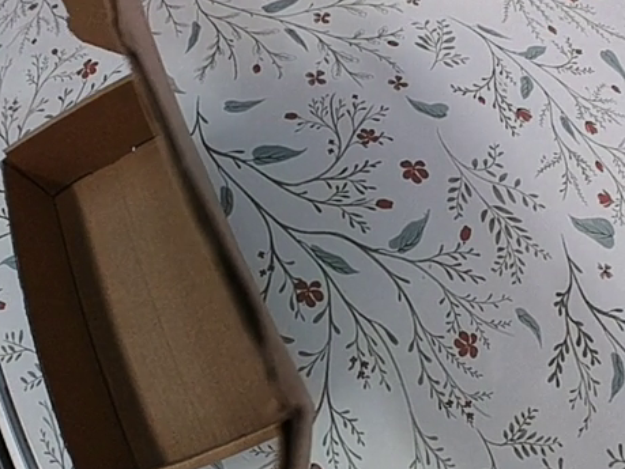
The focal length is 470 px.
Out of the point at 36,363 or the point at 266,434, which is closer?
the point at 266,434

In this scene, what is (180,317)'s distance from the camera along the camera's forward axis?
0.217 metres

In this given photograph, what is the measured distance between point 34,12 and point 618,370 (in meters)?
0.546

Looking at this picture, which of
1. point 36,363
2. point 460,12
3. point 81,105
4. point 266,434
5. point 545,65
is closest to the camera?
point 266,434

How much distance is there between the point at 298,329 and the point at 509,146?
175mm

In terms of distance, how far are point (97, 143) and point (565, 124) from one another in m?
0.297

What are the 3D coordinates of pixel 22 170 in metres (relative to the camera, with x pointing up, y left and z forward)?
(0.036, 0.157, 0.216)

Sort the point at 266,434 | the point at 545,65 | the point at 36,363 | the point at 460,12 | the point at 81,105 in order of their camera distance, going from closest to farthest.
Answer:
the point at 266,434
the point at 81,105
the point at 36,363
the point at 545,65
the point at 460,12

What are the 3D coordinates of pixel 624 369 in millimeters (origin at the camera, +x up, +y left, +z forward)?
(-75, -181, 219)

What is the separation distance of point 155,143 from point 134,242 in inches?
2.33

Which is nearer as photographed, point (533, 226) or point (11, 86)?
point (533, 226)

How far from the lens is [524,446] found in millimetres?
208

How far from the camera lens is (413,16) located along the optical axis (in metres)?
0.322

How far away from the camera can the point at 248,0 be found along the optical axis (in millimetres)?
336

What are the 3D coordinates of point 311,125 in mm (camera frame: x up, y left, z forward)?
(68, 1, 285)

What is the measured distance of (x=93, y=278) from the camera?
0.752 ft

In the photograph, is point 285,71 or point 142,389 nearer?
point 142,389

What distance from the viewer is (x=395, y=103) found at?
28.9cm

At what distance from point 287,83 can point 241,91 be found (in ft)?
0.103

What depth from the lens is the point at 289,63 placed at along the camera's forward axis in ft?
1.004

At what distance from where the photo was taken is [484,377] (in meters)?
0.223

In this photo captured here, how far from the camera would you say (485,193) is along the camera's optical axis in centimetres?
26.3

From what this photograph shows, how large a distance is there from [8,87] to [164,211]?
8.81 inches
